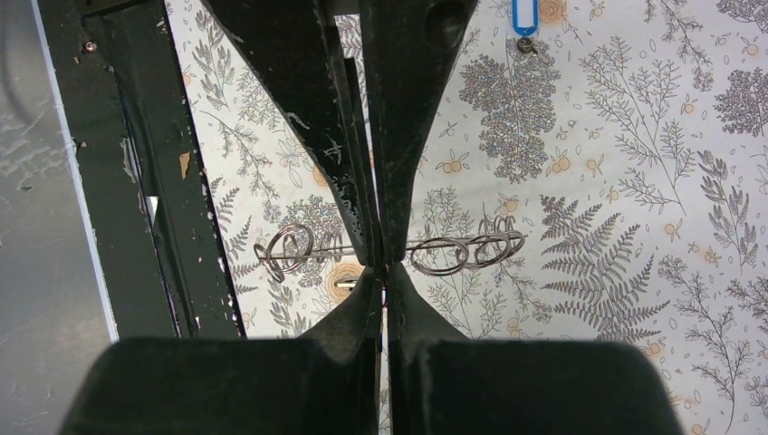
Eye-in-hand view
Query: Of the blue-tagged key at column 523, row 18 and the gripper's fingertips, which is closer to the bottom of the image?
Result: the gripper's fingertips
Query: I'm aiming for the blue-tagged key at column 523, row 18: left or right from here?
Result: right
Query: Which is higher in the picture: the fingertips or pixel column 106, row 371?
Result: the fingertips
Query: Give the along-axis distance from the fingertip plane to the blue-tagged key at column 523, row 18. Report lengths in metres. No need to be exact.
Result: 0.28
